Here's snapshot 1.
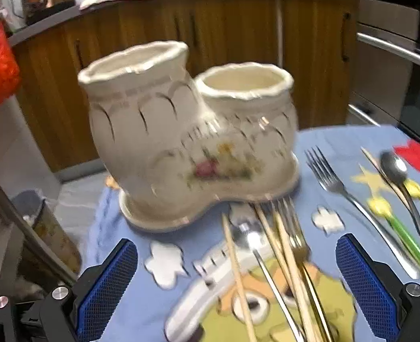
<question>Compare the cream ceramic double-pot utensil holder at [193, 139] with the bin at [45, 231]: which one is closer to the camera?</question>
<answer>cream ceramic double-pot utensil holder</answer>
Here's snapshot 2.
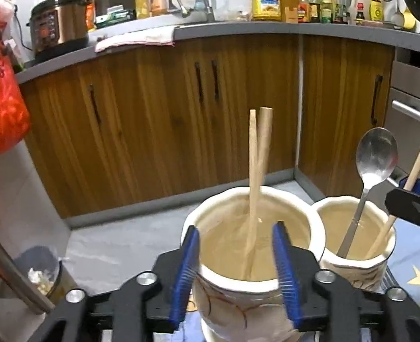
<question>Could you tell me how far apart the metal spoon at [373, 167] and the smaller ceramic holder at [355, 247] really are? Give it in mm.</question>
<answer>77</answer>
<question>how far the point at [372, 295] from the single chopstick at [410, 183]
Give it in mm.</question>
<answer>115</answer>
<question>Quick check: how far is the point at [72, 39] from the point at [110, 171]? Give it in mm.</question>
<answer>595</answer>
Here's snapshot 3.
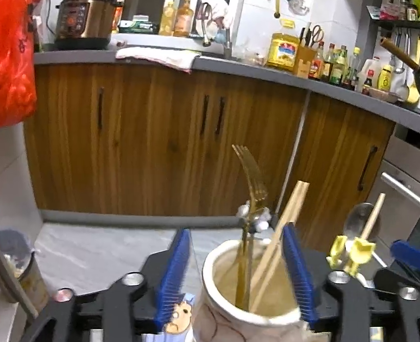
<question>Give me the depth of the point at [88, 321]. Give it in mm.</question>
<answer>68</answer>
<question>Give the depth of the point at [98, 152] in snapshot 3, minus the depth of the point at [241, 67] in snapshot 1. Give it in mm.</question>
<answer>708</answer>
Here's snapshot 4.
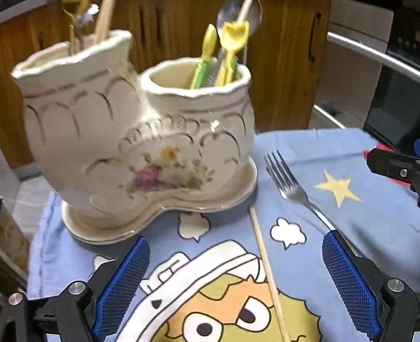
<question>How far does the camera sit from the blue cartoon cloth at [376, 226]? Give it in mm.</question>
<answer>197</answer>
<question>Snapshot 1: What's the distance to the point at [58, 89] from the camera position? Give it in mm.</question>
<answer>862</answer>
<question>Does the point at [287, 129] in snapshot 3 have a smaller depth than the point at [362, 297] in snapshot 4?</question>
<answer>nope</answer>
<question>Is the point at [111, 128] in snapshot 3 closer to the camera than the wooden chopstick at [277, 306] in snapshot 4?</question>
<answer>nope</answer>
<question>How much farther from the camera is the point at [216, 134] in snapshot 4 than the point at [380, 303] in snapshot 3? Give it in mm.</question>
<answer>98</answer>
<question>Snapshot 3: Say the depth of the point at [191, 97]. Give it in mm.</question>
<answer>902</answer>
